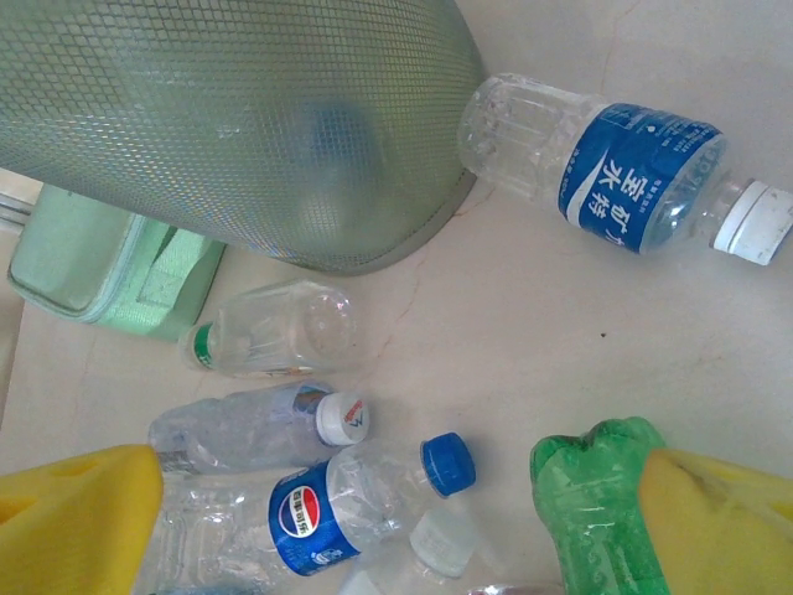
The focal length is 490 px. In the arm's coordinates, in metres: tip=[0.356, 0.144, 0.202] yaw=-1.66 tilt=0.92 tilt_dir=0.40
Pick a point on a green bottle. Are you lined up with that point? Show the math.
Green bottle: pixel (585, 477)
Spot straight below the gripper: (569, 464)
Gap right in the picture ≈ 0.006 m
Gap up in the picture ≈ -0.006 m
Picture right, in the arm's axes = (cos(yaw), sin(yaw)) = (cos(-1.66), sin(-1.66)) = (-0.089, -0.996)
Picture up, in the arm's axes = (-sin(yaw), cos(yaw)) = (0.996, -0.089)
Move = gap right * picture right + gap up * picture up = 0.006 * (-0.089, -0.996) + (-0.006) * (0.996, -0.089) = (-0.007, -0.005) m
Target = tip + move = (0.356, 0.144) + (-0.007, -0.005) = (0.349, 0.139) m
Length of the move = sqrt((-0.007)^2 + (-0.005)^2) = 0.009 m
Lined up (within 0.02 m)? 0.009 < 0.02, so yes
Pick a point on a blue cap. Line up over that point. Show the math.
Blue cap: pixel (447, 461)
Spot straight below the gripper: (569, 464)
Gap right in the picture ≈ -0.067 m
Gap up in the picture ≈ 0.000 m
Picture right, in the arm's axes = (cos(yaw), sin(yaw)) = (cos(-1.66), sin(-1.66)) = (-0.089, -0.996)
Picture up, in the arm's axes = (-sin(yaw), cos(yaw)) = (0.996, -0.089)
Move = gap right * picture right + gap up * picture up = -0.067 * (-0.089, -0.996) + 0.000 * (0.996, -0.089) = (0.006, 0.067) m
Target = tip + move = (0.356, 0.144) + (0.006, 0.067) = (0.362, 0.211) m
Length of the move = sqrt(0.006^2 + 0.067^2) = 0.067 m
Lined up before moving (within 0.02 m)? 0.067 >= 0.02, so no
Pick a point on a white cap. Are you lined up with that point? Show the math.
White cap: pixel (758, 222)
Spot straight below the gripper: (569, 464)
Gap right in the picture ≈ 0.082 m
Gap up in the picture ≈ 0.093 m
Picture right, in the arm's axes = (cos(yaw), sin(yaw)) = (cos(-1.66), sin(-1.66)) = (-0.089, -0.996)
Picture up, in the arm's axes = (-sin(yaw), cos(yaw)) = (0.996, -0.089)
Move = gap right * picture right + gap up * picture up = 0.082 * (-0.089, -0.996) + 0.093 * (0.996, -0.089) = (0.085, -0.090) m
Target = tip + move = (0.356, 0.144) + (0.085, -0.090) = (0.441, 0.054) m
Length of the move = sqrt(0.085^2 + (-0.090)^2) = 0.124 m
Lined up (within 0.02 m)? 0.124 >= 0.02, so no
